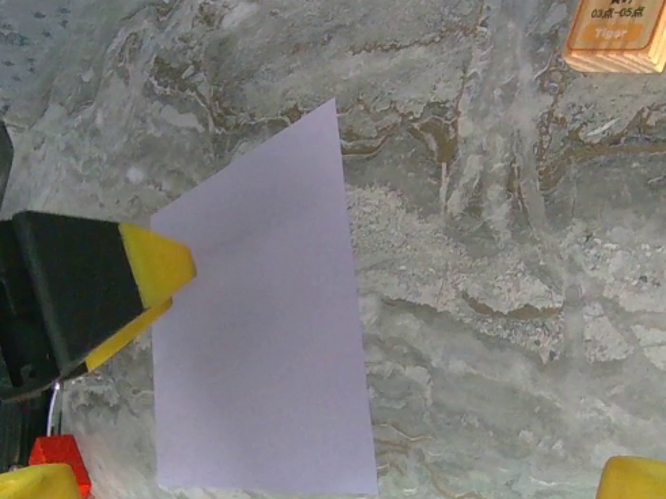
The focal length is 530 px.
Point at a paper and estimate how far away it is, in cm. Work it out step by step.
Position in the image: (261, 391)
Edges: (234, 161), (269, 490)
Size in pixels = sqrt((269 - 234)^2 + (490 - 161)^2) = 331 px
True size: about 19.7 cm
Depth = focal length * true size / size in pixels = 530 * 19.7 / 331 = 31.5 cm
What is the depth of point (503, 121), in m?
0.21
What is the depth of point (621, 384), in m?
0.17
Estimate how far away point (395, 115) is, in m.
0.25
